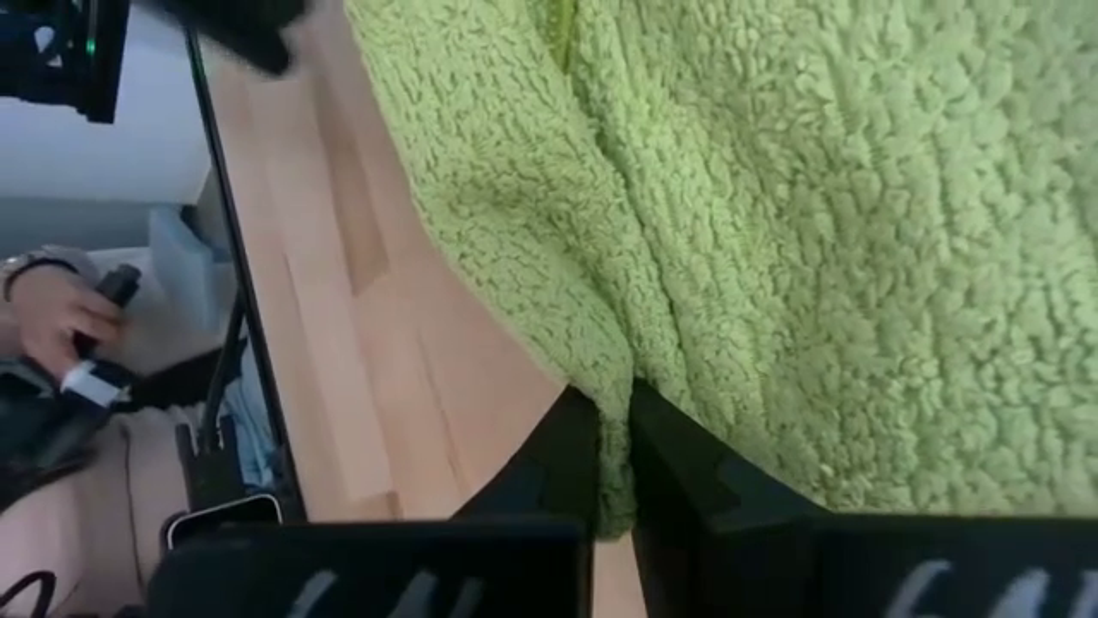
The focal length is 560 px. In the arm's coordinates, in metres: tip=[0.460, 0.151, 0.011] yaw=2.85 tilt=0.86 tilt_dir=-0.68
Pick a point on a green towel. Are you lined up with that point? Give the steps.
Green towel: pixel (604, 371)
Going straight down, the gripper lands at: (646, 397)
Offset right in the image ~ 0.004 m
Offset up in the image ~ 0.008 m
Image right, in the arm's axes = (cos(yaw), sin(yaw)) = (cos(2.85), sin(2.85)) = (-0.958, 0.287)
Image up, in the arm's axes = (-sin(yaw), cos(yaw)) = (-0.287, -0.958)
Move = offset right * image right + offset up * image up = 0.004 * (-0.958, 0.287) + 0.008 * (-0.287, -0.958) = (-0.006, -0.007) m
Goal = tip + move = (0.460, 0.151) + (-0.006, -0.007) = (0.454, 0.144) m
Distance to move = sqrt((-0.006)**2 + (-0.007)**2) = 0.009 m
Lined up (within 0.02 m)? 0.009 < 0.02, so yes
